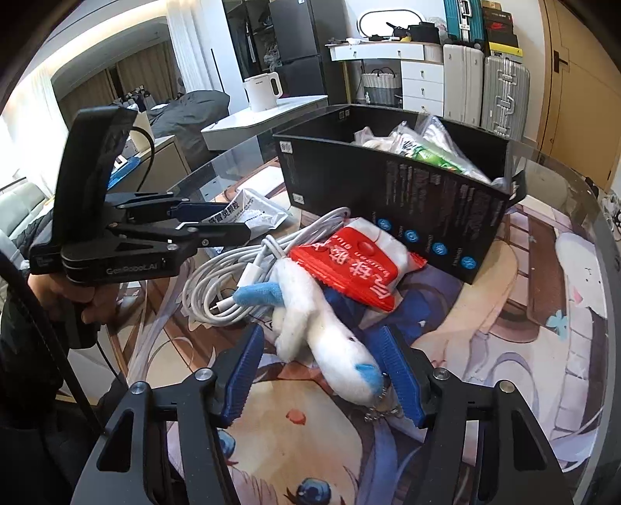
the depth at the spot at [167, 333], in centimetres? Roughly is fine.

About 15 cm from the camera.

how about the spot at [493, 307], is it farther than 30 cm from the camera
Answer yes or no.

No

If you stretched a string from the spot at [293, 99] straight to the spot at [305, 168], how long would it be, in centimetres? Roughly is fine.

Estimated: 140 cm.

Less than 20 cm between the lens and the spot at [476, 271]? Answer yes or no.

Yes

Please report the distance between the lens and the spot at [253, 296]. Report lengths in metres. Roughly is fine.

About 0.13 m from the camera.

